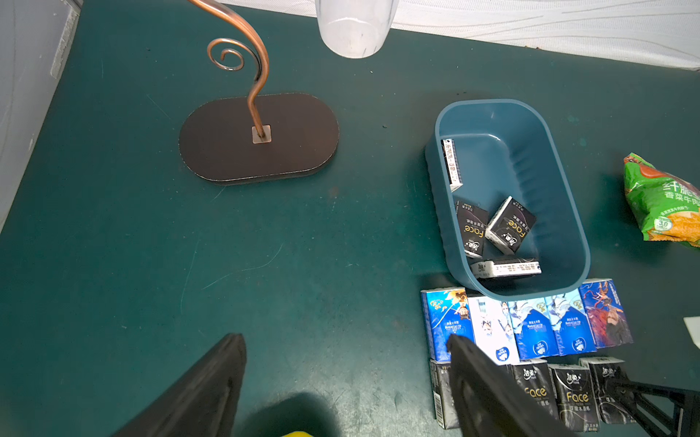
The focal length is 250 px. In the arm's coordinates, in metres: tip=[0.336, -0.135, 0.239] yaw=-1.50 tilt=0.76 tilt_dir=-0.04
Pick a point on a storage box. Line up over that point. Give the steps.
Storage box: pixel (530, 170)
Going straight down, the gripper lands at: (329, 308)
Offset right in the image ~ 0.278 m
Offset up in the image ~ 0.169 m
Image right, in the arm's axes = (cos(yaw), sin(yaw)) = (cos(-1.50), sin(-1.50)) = (0.071, -0.997)
Image up, in the arm's axes = (-sin(yaw), cos(yaw)) = (0.997, 0.071)
Move = offset right * image right + offset up * image up = 0.278 * (0.071, -0.997) + 0.169 * (0.997, 0.071) = (0.188, -0.265) m
Target = tip + move = (0.336, -0.135) + (0.188, -0.265) = (0.524, -0.400) m
Distance to move = sqrt(0.188**2 + (-0.265)**2) = 0.325 m
Lined up to begin with (within 0.02 m)? 0.325 >= 0.02, so no
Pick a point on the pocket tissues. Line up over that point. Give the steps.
Pocket tissues: pixel (530, 329)
Going straight down, the gripper lands at: (329, 308)
Offset right in the image ~ 0.245 m
Offset up in the image ~ -0.025 m
Image right, in the arm's axes = (cos(yaw), sin(yaw)) = (cos(-1.50), sin(-1.50)) = (0.071, -0.997)
Image up, in the arm's axes = (-sin(yaw), cos(yaw)) = (0.997, 0.071)
Move = offset right * image right + offset up * image up = 0.245 * (0.071, -0.997) + (-0.025) * (0.997, 0.071) = (-0.008, -0.246) m
Target = tip + move = (0.336, -0.135) + (-0.008, -0.246) = (0.328, -0.381) m
Distance to move = sqrt((-0.008)**2 + (-0.246)**2) = 0.246 m
Lined up to begin with (within 0.02 m)? 0.246 >= 0.02, so no
